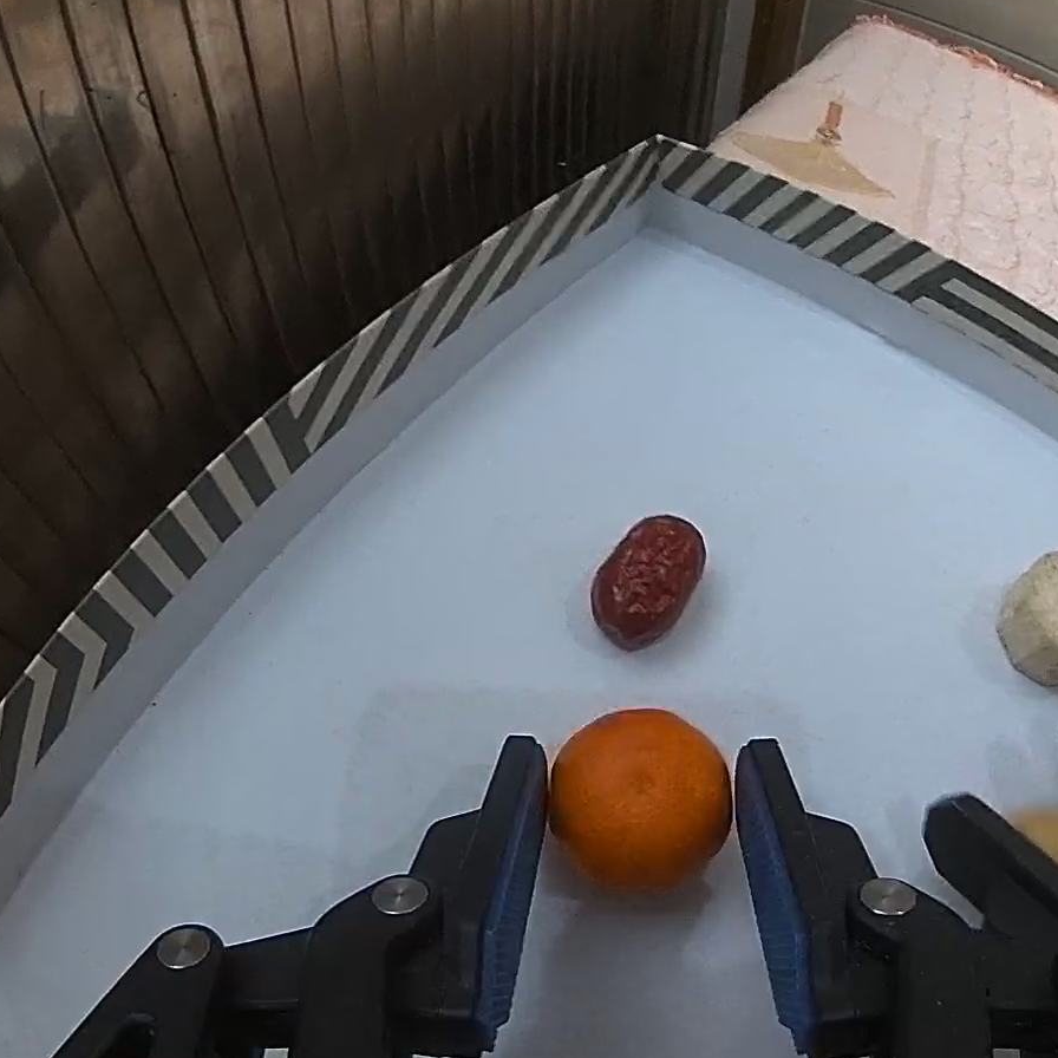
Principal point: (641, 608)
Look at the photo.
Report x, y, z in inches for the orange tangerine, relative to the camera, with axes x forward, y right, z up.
(4.2, 0.0, -1.3)

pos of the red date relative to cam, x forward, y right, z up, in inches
(5.6, 0.1, 0.1)

